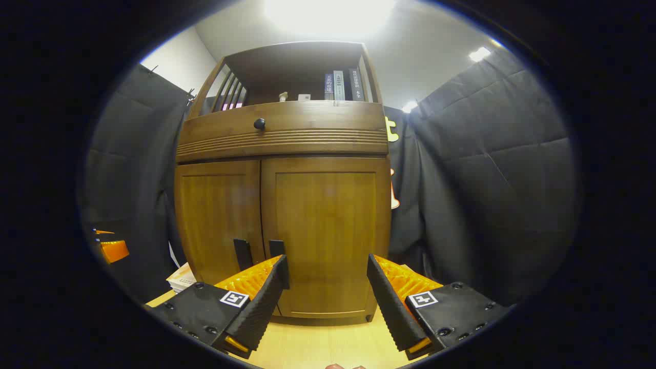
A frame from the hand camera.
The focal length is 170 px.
Give me the depth of the cabinet at <287, 214>. Tell me briefly.
Estimated at 32.2 cm.

Measure the cabinet at <287, 214> to the point at <247, 262>, straight line. Tell me briefly.
About 15.6 cm, straight-line.

Let me know the depth of the point at <336, 80>. Tell me briefly.
Roughly 45.4 cm from the viewpoint.

What's farther from the viewpoint: the point at <447, 180> or the point at <247, 202>? Answer in a sentence.
The point at <447, 180> sits farther back.

